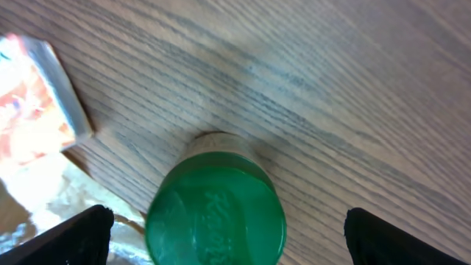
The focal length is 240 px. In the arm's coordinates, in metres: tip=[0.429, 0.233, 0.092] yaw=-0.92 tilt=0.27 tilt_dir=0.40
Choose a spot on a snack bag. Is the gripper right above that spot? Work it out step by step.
Snack bag: pixel (45, 124)
Spot straight below the gripper: (232, 214)
Error right in the picture ≈ -0.117 m
Error up in the picture ≈ 0.029 m
Picture right, in the arm's axes = (cos(yaw), sin(yaw)) = (cos(-0.92), sin(-0.92)) = (0.606, -0.796)
Picture up, in the arm's axes = (-sin(yaw), cos(yaw)) = (0.796, 0.606)
Move = error right × picture right + error up × picture up = -0.117 × (0.606, -0.796) + 0.029 × (0.796, 0.606) = (-0.048, 0.111) m
Goal = tip + move = (0.429, 0.233) + (-0.048, 0.111) = (0.381, 0.344) m
Length of the move = √((-0.048)² + 0.111²) = 0.121 m
Lined up (within 0.02 m)? 0.121 ≥ 0.02, so no
